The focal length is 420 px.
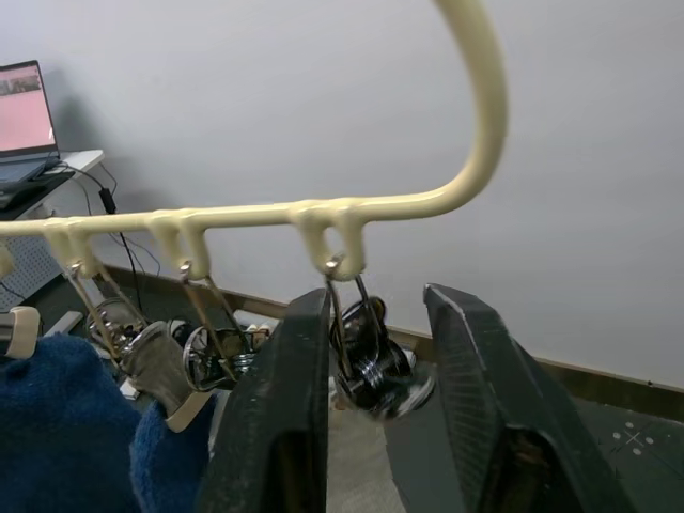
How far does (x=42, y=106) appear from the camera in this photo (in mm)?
983

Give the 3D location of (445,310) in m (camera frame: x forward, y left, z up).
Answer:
(0.090, -0.022, -0.012)

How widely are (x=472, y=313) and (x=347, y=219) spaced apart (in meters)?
0.04

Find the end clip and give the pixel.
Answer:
(369, 364)

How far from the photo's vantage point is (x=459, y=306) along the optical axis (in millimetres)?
85

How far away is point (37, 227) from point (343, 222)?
11.5cm

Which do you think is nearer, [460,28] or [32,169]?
[460,28]

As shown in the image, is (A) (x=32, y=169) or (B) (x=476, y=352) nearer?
(B) (x=476, y=352)

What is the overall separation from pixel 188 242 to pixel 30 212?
1039mm

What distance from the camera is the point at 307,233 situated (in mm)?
108

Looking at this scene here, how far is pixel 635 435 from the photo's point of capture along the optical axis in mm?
910

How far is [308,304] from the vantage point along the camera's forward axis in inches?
3.48

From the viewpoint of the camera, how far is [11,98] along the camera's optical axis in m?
0.99

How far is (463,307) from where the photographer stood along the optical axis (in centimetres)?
8.4

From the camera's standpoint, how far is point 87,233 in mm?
137

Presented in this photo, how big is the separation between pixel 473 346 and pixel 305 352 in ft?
0.10

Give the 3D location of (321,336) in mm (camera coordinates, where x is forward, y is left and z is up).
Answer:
(77, 4, -15)
